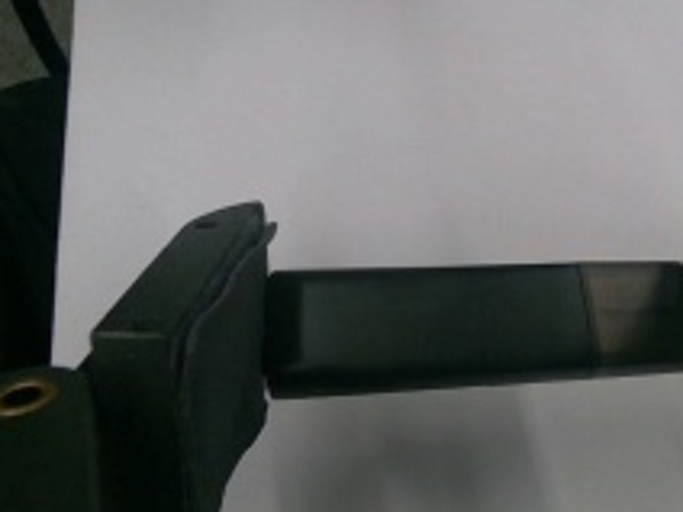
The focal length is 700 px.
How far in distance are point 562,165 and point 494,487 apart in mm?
73

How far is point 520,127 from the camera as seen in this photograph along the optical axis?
162 millimetres

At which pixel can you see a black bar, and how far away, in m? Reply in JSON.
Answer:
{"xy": [468, 330], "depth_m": 0.084}

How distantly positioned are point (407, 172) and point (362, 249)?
0.022 m

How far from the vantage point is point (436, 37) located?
17.3 centimetres

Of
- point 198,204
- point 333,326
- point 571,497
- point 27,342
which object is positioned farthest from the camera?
point 27,342

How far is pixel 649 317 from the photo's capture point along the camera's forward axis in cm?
8.3

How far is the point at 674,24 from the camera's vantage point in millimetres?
178

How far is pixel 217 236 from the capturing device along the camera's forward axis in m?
0.085

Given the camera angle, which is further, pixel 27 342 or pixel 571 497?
pixel 27 342

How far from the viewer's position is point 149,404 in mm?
67

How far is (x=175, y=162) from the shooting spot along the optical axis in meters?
0.156

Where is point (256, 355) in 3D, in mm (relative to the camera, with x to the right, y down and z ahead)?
(-10, 12, 85)

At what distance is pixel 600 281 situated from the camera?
8.6 cm

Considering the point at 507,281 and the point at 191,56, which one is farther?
the point at 191,56

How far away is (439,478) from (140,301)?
0.077m

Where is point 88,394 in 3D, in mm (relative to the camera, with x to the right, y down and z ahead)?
(-22, 12, 66)

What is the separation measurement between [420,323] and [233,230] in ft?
0.082
